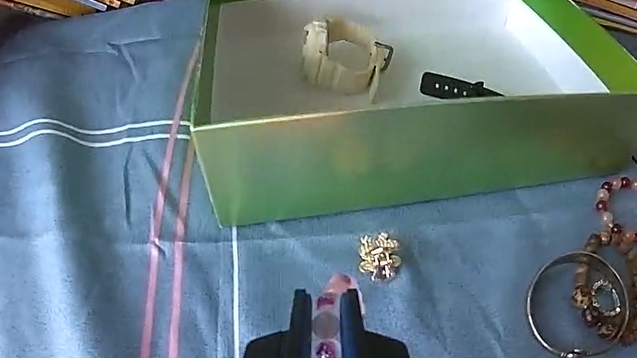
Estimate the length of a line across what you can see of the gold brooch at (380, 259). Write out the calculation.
True size ≈ 2.4 cm
Endpoints: (380, 233), (380, 281)
Apparent size = 281 - 233 = 48 px
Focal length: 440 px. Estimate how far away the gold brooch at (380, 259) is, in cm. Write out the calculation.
Distance = focal length · true size / apparent size = 440 · 2.4 / 48 = 22.0 cm
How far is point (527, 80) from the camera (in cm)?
32.8
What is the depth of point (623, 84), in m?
0.24
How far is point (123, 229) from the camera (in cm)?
23.7
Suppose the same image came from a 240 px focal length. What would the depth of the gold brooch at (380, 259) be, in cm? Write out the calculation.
Distance = focal length · true size / apparent size = 240 · 2.4 / 48 = 12.0 cm
